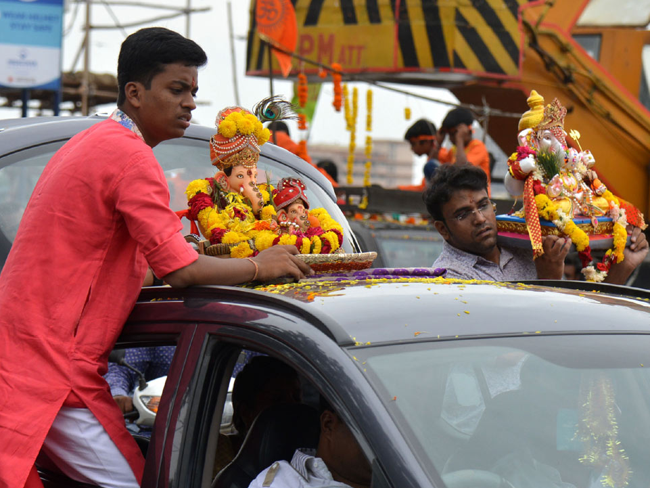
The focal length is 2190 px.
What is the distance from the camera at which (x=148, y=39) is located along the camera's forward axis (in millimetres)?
6656

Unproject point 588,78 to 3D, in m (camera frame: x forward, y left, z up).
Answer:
(22.37, -2.68, 1.68)

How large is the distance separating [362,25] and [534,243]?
1430cm

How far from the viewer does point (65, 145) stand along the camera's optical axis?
663 cm

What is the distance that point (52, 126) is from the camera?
892 centimetres

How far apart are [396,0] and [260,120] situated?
550 inches

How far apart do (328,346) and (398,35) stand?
57.0 feet

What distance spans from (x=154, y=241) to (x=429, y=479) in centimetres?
184

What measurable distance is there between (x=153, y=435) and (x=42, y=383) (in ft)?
1.83

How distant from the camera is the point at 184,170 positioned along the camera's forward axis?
997 cm

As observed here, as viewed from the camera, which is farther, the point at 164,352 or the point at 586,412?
the point at 164,352

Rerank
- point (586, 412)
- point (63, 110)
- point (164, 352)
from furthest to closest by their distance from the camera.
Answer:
1. point (63, 110)
2. point (164, 352)
3. point (586, 412)

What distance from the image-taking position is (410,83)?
23188 mm

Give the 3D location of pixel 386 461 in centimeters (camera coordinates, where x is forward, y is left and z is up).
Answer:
(445, -13, -44)

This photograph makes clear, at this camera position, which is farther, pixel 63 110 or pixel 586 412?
pixel 63 110

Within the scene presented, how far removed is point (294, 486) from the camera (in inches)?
220

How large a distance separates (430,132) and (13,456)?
1227 cm

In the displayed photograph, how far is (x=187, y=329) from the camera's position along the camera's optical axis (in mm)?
5681

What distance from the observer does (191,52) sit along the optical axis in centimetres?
676

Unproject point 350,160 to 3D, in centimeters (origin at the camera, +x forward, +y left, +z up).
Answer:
(2286, -27, 87)

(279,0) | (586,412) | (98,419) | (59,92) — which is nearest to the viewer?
(586,412)

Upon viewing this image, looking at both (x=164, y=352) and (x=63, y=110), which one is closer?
(x=164, y=352)

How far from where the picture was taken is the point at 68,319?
6.13 metres
